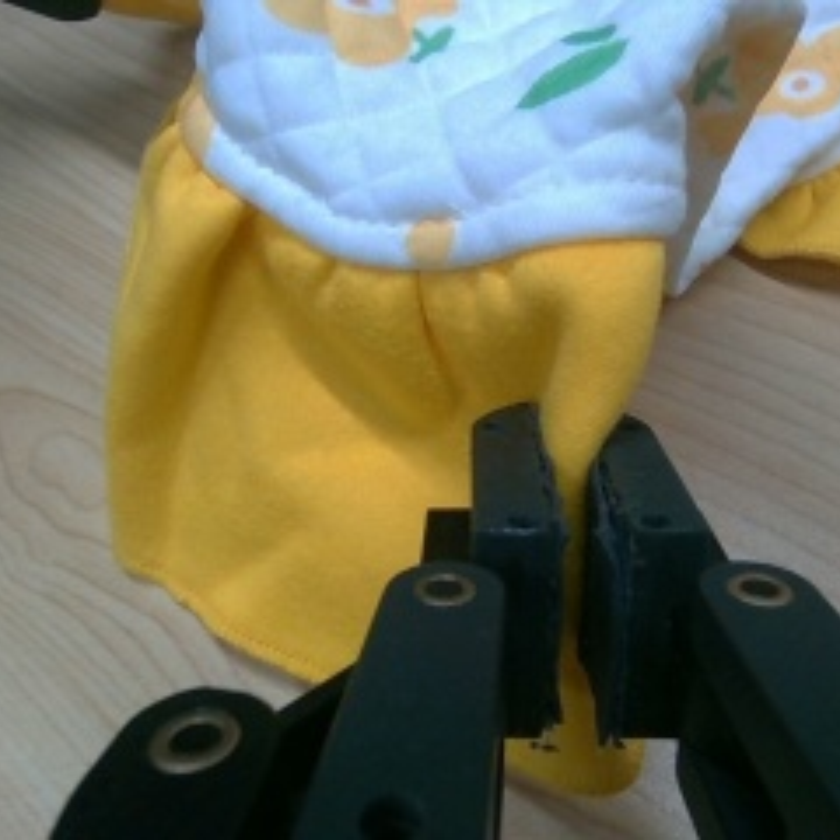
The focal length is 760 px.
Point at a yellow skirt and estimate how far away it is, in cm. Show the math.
Position in the image: (313, 369)
Endpoints: (293, 672), (393, 271)
Apparent size = sqrt((393 - 293)^2 + (672 - 271)^2) = 413 px
Real size ≈ 6.0 cm
Distance = focal length * real size / apparent size = 760 * 6.0 / 413 = 11.0 cm
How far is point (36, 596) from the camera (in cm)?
14.1
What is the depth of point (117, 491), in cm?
12.8
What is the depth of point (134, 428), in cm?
12.6
